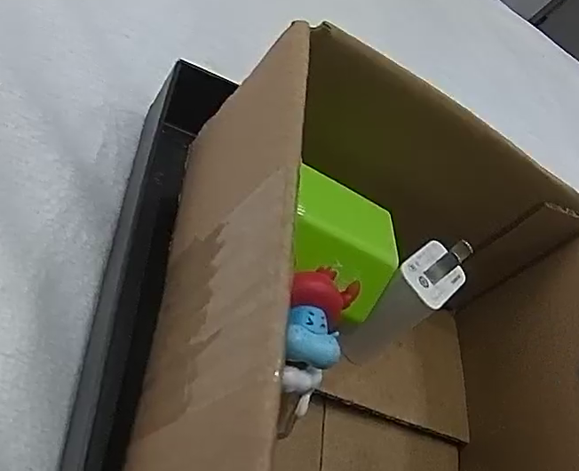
distance the surface at (341,119) to the surface at (356,214) (centimeters): 3.5
distance the surface at (465,76) to the surface at (427,131) (centimeters): 29.0
distance the surface at (343,329) to the surface at (404,379) (centimeters): 4.3
lens-to-surface at (343,329) distance (centimeters): 25.3
